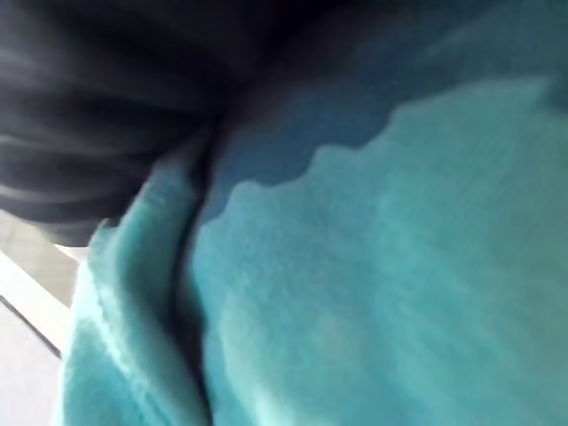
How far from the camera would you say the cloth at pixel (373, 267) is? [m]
0.068 m
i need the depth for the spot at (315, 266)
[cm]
7.0 cm
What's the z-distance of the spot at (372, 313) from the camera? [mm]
67 mm
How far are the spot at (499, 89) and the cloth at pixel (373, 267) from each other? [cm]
5.0 cm
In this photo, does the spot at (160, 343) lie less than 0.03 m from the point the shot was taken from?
No
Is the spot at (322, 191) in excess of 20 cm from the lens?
No
